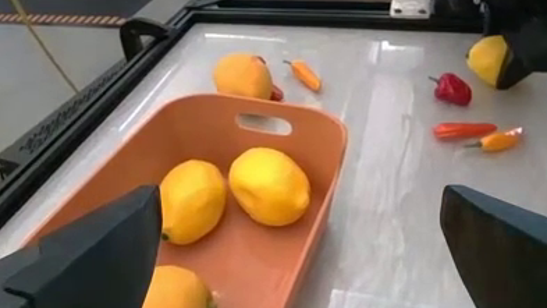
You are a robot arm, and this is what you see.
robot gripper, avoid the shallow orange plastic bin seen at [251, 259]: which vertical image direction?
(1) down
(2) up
2
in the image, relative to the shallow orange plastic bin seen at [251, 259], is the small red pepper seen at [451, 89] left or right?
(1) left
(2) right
2
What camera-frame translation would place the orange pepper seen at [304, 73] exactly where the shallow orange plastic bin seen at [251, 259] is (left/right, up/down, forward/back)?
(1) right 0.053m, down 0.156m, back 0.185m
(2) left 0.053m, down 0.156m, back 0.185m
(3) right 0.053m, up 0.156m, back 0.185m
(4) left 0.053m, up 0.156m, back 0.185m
2
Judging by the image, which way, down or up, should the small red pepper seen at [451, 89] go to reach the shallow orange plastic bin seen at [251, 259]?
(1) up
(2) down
2
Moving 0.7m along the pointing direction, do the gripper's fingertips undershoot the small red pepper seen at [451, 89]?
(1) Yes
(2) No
2
